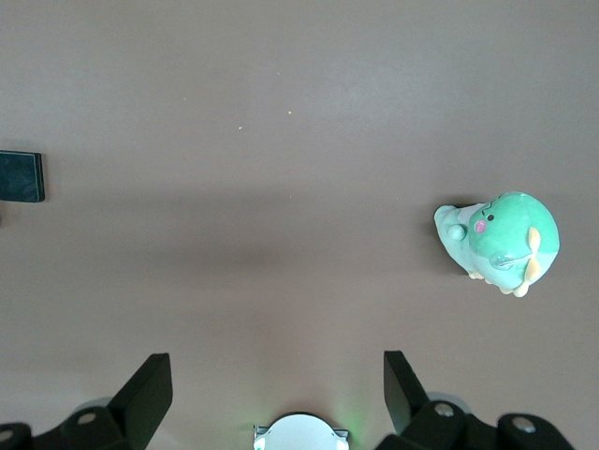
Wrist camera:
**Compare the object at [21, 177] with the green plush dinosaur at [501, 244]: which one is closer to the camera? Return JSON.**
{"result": "green plush dinosaur"}

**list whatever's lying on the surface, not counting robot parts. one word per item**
plush, box

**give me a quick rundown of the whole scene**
A plain grayish surface with a mint green and white plush toy on the right and a dark teal rectangular object cut off at the left edge. Two black gripper fingers come in from the bottom corners, with a white rounded part between them. The rest of the surface is mostly empty, apart from a few tiny specks.

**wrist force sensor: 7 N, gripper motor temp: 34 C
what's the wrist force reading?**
7 N

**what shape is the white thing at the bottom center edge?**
rounded dome on top

